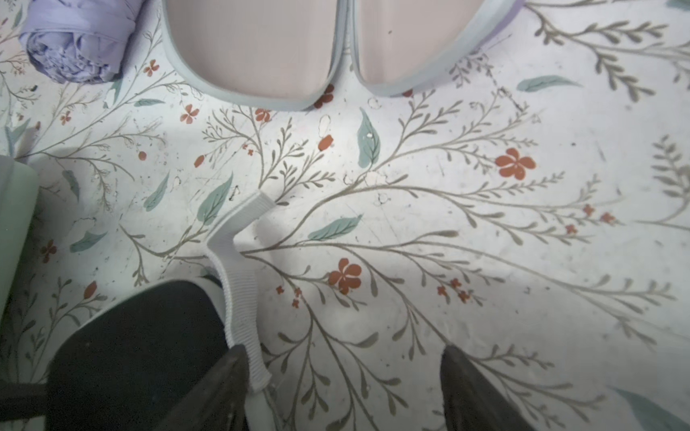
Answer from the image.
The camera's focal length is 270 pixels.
**How far is the surface at (326, 94) away from the surface at (95, 221) in meters? Answer in a sentence.**
The distance from the surface at (326, 94) to the surface at (95, 221) is 0.174 metres.

**Give me the depth of the surface at (95, 221). [meters] Answer in a sentence.**
The surface at (95, 221) appears at a camera distance of 0.182 metres.

**Between the surface at (237, 176) and the surface at (114, 155), which is nearer the lens? Answer in a sentence.**
Of the surface at (237, 176) and the surface at (114, 155), the one nearer the lens is the surface at (237, 176).

**In this picture, how far from the camera is the surface at (131, 261) in meters? Answer in a sentence.**
From where the picture was taken, the surface at (131, 261) is about 0.166 metres away.

